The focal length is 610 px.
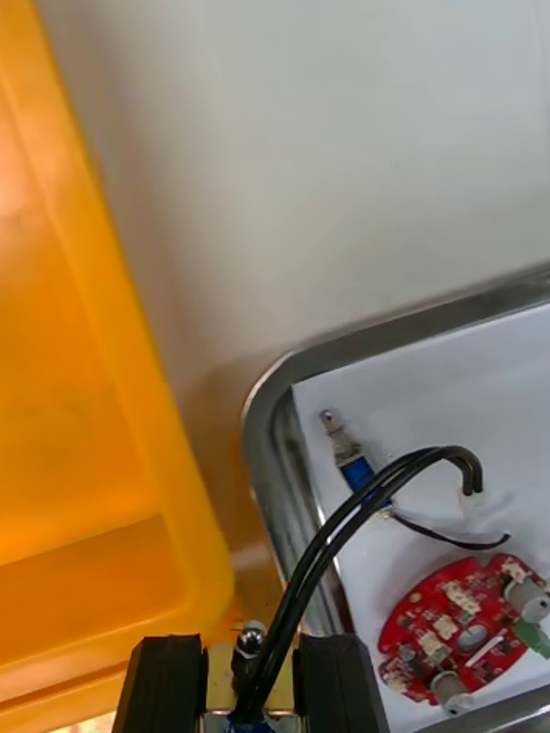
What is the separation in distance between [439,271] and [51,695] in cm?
22.8

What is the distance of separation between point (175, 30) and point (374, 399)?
171mm

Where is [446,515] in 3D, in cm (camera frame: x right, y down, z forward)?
(8.3, 7.2, 29.7)

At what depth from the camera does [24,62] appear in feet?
0.540

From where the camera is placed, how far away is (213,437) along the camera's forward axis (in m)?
0.270

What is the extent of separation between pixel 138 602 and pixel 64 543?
6.6 cm

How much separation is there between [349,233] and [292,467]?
104 mm

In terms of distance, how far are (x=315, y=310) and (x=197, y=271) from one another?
0.174 ft

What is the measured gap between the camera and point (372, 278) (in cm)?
26.5

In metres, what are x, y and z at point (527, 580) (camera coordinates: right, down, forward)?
(0.121, 0.103, 0.295)

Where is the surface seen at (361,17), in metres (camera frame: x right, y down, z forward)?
(0.034, -0.138, 0.240)

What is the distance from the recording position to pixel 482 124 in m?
0.258

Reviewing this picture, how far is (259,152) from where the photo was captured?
0.246 meters

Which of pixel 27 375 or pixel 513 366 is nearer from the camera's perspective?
pixel 27 375

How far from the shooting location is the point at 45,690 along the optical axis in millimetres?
214

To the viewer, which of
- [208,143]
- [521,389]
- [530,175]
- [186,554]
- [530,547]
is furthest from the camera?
[530,547]

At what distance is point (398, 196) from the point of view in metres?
0.259

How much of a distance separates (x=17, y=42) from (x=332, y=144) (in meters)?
0.128

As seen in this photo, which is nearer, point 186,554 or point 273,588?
point 186,554

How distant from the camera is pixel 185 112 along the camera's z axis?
9.36 inches

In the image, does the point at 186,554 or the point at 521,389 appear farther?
the point at 521,389

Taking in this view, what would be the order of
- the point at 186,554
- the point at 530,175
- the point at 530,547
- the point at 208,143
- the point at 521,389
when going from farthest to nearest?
the point at 530,547 → the point at 521,389 → the point at 530,175 → the point at 208,143 → the point at 186,554

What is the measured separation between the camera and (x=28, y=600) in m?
0.242
